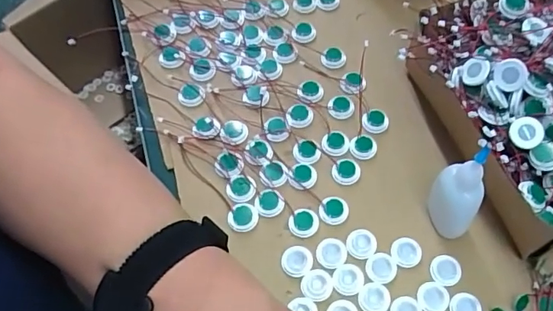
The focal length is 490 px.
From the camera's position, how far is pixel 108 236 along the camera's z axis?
27.7 centimetres

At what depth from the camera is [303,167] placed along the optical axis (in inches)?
15.84

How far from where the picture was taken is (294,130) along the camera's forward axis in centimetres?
42.0

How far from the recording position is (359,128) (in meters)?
0.418

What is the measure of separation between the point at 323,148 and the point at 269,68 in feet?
0.314

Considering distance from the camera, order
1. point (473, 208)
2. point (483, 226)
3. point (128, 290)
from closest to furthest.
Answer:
point (128, 290) → point (473, 208) → point (483, 226)

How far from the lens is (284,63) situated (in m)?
0.462

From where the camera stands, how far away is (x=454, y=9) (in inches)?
15.24

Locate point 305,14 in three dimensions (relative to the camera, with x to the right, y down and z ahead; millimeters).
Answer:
(30, -142, 494)

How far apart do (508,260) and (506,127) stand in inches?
4.07

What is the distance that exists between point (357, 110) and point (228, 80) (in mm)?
119

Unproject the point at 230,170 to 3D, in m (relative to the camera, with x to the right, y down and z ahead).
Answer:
(-0.036, 0.012, 0.401)

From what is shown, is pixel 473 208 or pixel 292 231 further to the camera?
pixel 292 231

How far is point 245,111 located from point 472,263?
22.4 cm

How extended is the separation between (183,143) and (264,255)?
4.54 inches

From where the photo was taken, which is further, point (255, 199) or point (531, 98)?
point (255, 199)

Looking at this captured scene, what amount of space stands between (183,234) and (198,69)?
0.691 ft

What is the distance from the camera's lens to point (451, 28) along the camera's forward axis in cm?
36.8

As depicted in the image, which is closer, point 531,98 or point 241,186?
point 531,98

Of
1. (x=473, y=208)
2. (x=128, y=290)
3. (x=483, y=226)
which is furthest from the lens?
(x=483, y=226)

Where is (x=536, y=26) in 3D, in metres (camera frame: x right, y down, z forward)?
(0.198, -0.099, 0.356)

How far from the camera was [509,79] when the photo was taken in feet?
1.101

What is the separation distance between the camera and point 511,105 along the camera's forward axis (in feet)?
1.118
